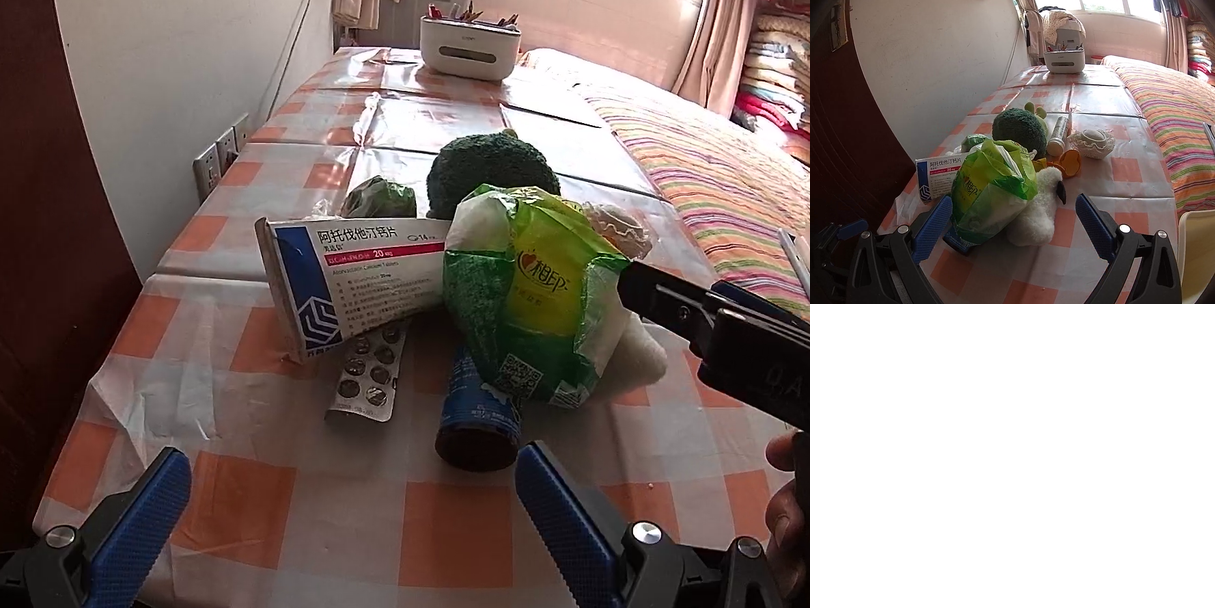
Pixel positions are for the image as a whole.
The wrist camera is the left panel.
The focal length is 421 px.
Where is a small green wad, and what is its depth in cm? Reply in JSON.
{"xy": [377, 197], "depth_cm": 28.3}
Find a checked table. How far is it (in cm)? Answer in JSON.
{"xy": [285, 523], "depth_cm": 18.9}
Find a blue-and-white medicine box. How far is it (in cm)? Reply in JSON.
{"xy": [345, 276], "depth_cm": 22.9}
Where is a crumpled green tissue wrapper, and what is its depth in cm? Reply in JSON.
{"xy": [532, 290], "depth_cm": 18.7}
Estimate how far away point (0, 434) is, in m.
0.193
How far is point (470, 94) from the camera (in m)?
0.635
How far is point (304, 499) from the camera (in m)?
0.198
